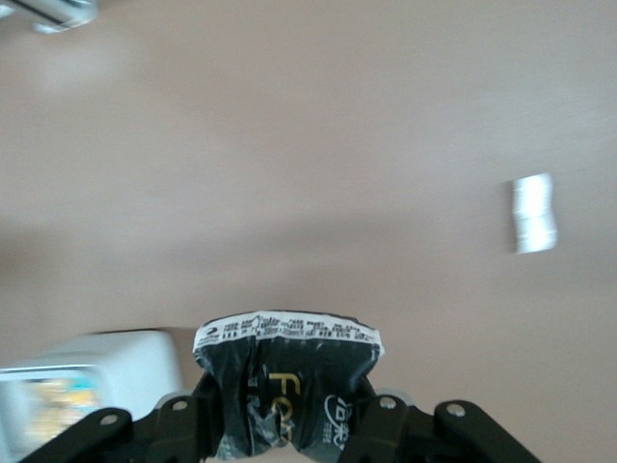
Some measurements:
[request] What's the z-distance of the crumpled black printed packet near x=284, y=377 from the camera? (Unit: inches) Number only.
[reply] 4.7
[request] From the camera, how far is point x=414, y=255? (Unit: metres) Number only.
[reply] 0.384
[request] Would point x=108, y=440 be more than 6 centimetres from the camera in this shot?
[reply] yes
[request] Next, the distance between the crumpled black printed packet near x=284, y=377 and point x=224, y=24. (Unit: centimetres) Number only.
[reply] 40.5
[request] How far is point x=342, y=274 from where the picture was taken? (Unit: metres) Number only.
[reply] 0.404
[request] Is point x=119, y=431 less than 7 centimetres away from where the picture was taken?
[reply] no
